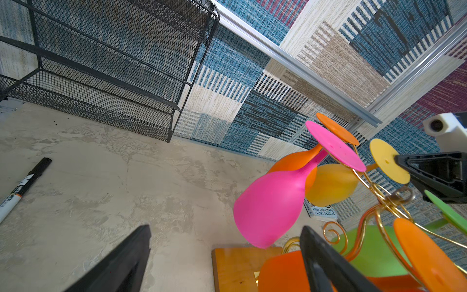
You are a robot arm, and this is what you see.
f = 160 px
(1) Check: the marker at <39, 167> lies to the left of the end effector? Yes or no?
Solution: yes
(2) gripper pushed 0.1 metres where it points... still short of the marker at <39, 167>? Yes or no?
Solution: yes
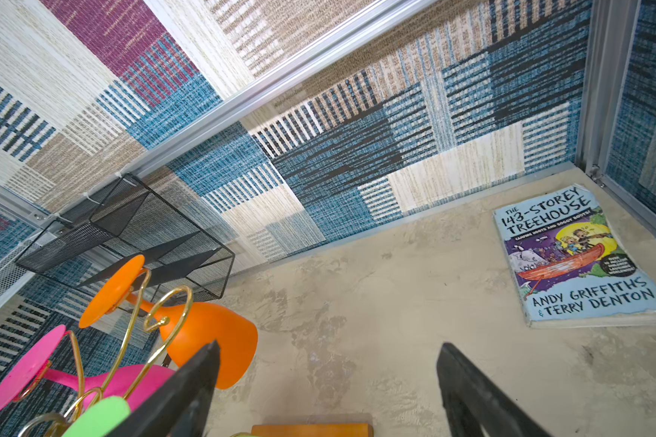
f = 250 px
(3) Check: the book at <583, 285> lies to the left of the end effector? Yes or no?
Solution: no
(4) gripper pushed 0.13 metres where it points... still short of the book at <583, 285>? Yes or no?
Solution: yes
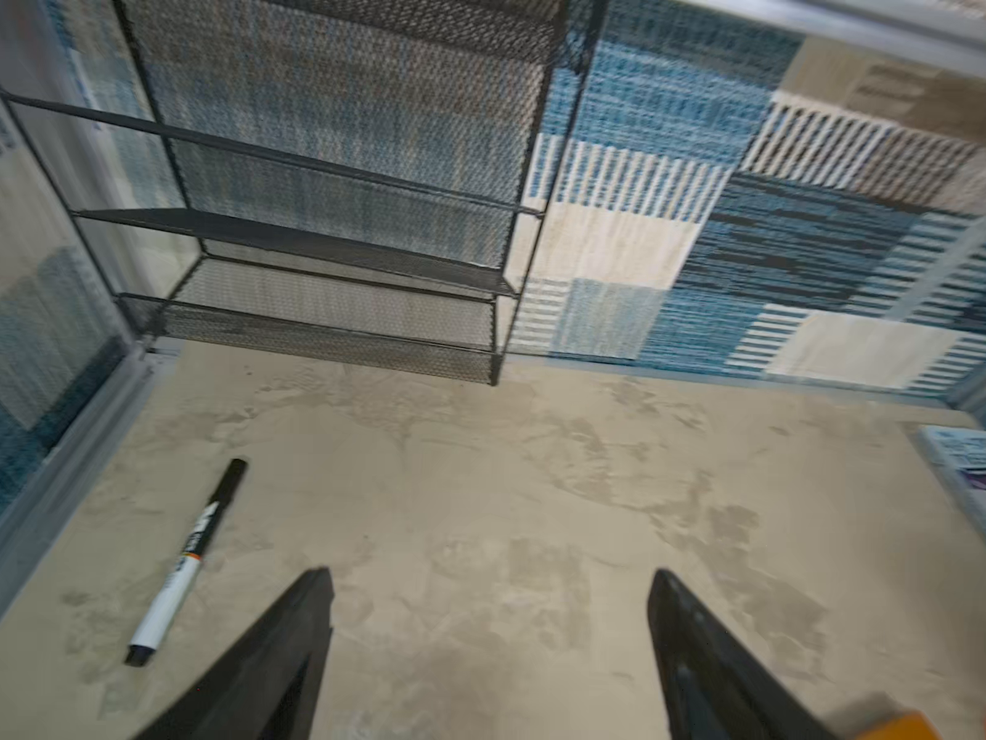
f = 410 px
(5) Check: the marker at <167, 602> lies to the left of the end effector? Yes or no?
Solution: yes
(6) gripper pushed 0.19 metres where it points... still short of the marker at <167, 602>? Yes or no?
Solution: no
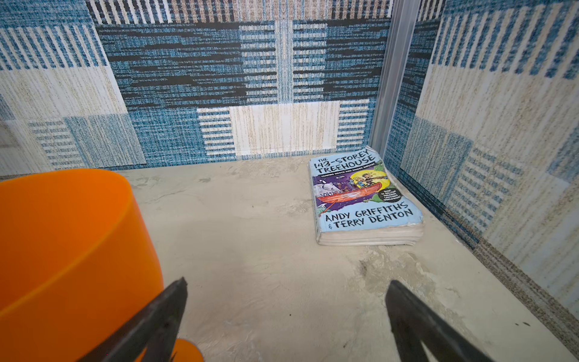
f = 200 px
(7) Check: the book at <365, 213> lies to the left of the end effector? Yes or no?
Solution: no
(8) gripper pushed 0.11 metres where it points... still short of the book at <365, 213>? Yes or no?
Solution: yes
